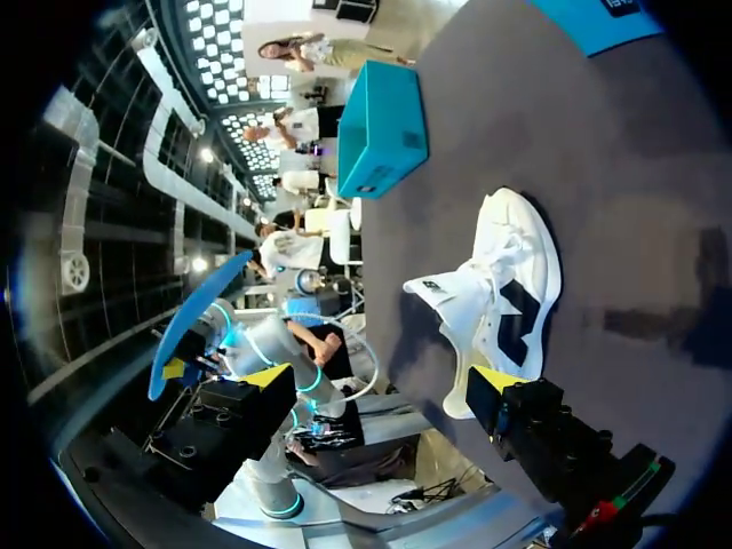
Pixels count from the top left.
Between the spot at pixel (308, 251) and the spot at pixel (567, 238), what's closest to the camera?
Answer:
The spot at pixel (567, 238)
Check which of the spot at pixel (370, 464) and the shoe at pixel (503, 297) is farther from the camera.
Answer:
The spot at pixel (370, 464)
Could you estimate how far the spot at pixel (458, 276) is from the camera?
Answer:
Approximately 0.8 feet
what depth is the spot at pixel (423, 483) at
Answer:
Approximately 7.0 feet
From where this photo was taken, how far away is the spot at pixel (279, 241)?
Answer:
Approximately 8.0 feet
I want to know how far the shoe at pixel (503, 297) is from the spot at pixel (370, 464).
Answer:
Approximately 10.0 feet
Range to the spot at pixel (419, 125)?
Answer:
Approximately 1.5 feet
